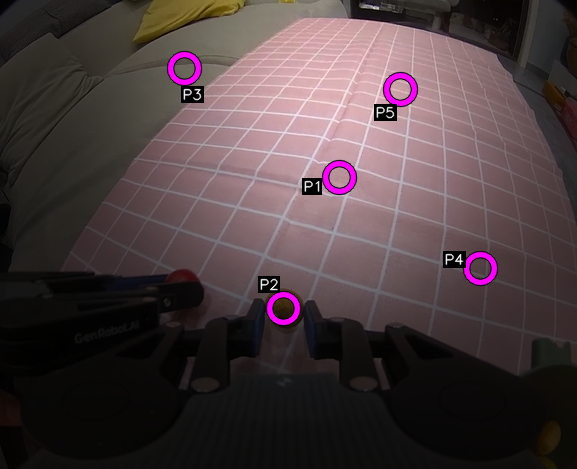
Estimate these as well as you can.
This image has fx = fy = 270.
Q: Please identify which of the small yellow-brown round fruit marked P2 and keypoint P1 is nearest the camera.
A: small yellow-brown round fruit marked P2
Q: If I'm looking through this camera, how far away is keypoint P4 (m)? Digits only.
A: 0.185
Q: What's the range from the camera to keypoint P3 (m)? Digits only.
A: 0.505
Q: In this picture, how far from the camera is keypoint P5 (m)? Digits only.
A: 0.330
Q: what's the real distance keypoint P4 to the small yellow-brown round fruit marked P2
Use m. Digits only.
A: 0.173
